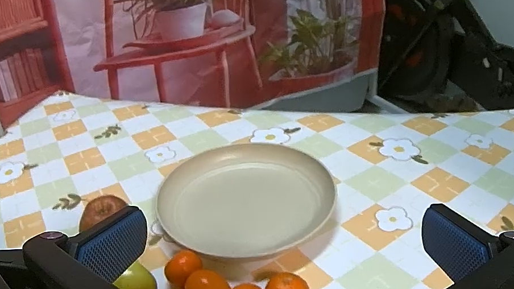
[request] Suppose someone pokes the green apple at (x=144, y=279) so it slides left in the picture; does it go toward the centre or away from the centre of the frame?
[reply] away from the centre
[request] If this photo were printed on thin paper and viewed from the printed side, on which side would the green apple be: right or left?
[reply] left
